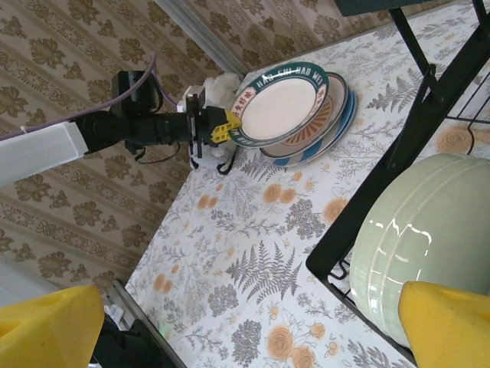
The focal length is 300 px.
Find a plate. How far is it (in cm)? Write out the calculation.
Pixel: (285, 99)
Edges: (229, 135), (325, 74)
Size in the image = √((325 - 229)² + (135 - 74)²) = 114 px
Real size ≈ 19.8 cm
Distance from the camera = focal length · real size / size in the image = 300 · 19.8 / 114 = 52.1 cm
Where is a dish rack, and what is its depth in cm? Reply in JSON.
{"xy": [438, 95], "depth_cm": 33.7}
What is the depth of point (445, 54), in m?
0.443
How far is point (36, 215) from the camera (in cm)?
69.2
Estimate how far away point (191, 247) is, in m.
0.643
